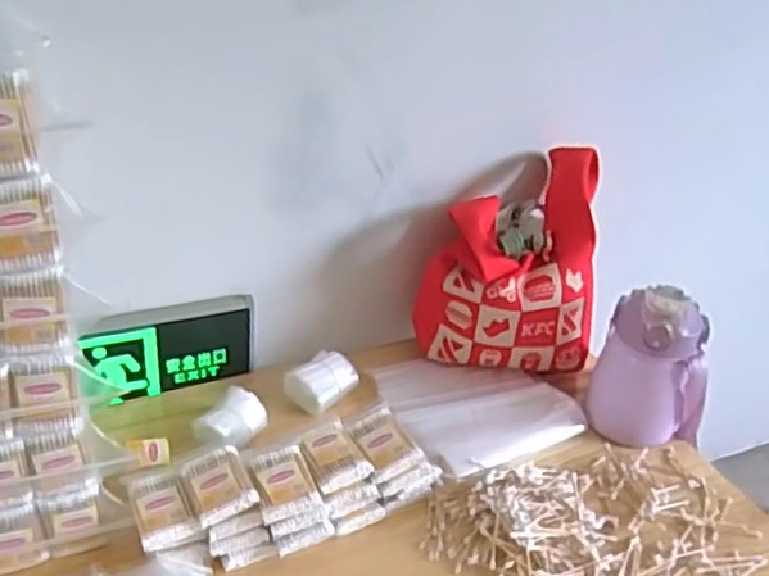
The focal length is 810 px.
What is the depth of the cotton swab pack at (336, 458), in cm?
80.8
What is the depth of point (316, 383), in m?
0.942
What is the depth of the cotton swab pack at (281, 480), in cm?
78.0
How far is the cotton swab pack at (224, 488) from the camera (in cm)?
77.1
